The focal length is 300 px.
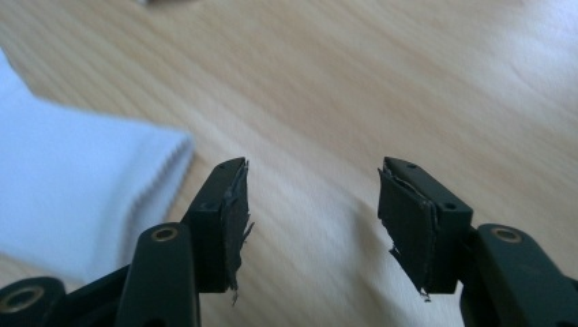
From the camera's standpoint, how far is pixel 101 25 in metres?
0.18

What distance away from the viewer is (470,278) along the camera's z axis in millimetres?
67

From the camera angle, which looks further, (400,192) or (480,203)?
(480,203)

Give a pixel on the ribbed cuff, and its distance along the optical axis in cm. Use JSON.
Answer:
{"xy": [164, 170], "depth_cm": 12.4}

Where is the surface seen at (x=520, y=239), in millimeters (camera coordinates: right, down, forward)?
(49, 16, 63)

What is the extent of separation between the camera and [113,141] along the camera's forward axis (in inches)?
5.42

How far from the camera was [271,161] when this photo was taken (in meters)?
0.14

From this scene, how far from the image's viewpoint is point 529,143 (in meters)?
0.14

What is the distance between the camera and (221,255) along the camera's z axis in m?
0.07

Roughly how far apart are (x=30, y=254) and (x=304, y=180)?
4.66 inches

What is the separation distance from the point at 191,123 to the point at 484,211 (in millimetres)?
139

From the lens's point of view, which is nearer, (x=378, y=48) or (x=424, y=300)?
(x=424, y=300)

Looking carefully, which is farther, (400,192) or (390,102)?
(390,102)

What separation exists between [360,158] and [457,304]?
6.8 centimetres

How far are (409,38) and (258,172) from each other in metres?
0.11

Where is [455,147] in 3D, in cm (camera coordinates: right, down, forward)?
(7.7, -0.7, 13.6)

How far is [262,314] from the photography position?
11.1 cm

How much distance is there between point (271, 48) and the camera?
0.17 m
